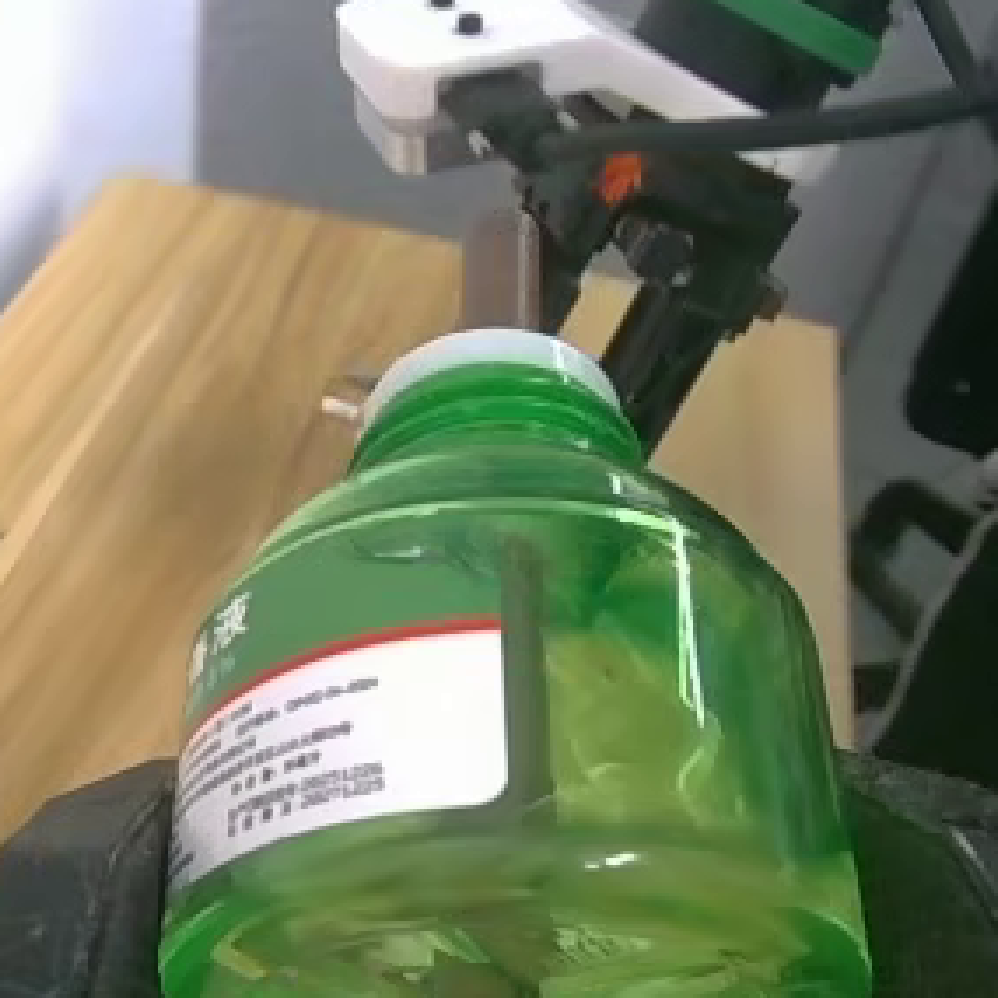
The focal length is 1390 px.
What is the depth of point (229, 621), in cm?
9.1
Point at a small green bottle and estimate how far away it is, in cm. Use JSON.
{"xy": [509, 842], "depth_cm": 7.1}
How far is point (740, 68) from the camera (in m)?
0.262
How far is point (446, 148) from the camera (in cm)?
25.8
